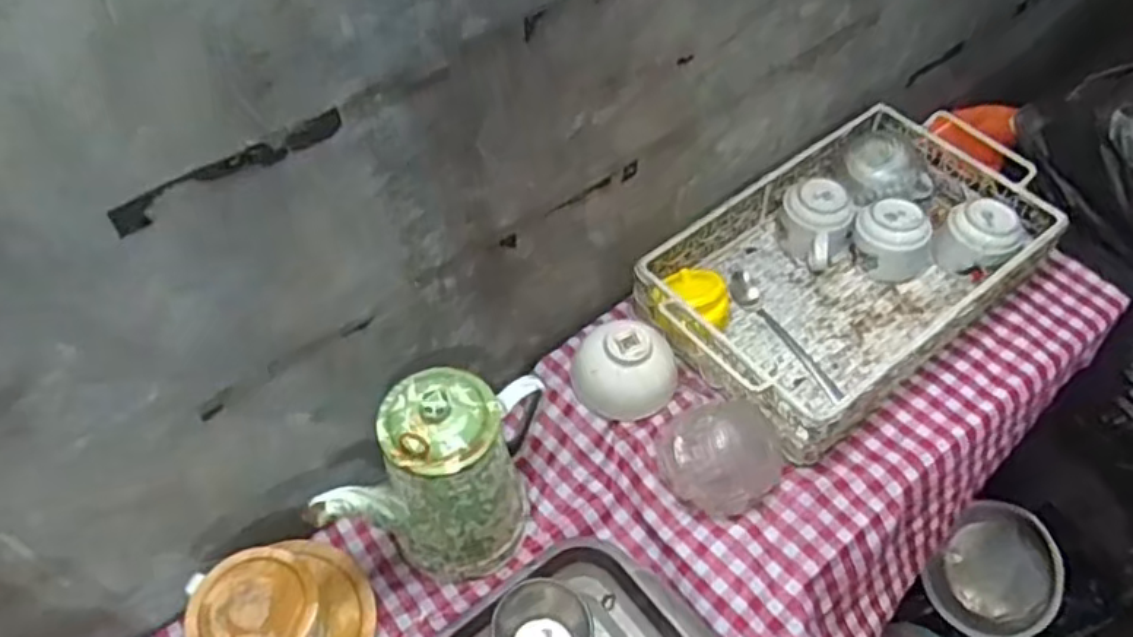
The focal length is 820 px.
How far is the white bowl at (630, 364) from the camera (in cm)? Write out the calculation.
Edge pixels: (570, 370), (678, 370)
Real size ~ 11.0 cm
Apparent size = 678 - 570 = 108 px
Distance = focal length * real size / apparent size = 820 * 11.0 / 108 = 83.5 cm
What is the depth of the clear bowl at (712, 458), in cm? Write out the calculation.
Edge pixels: (656, 461), (785, 461)
Real size ~ 12.0 cm
Apparent size = 785 - 656 = 129 px
Distance = focal length * real size / apparent size = 820 * 12.0 / 129 = 76.3 cm
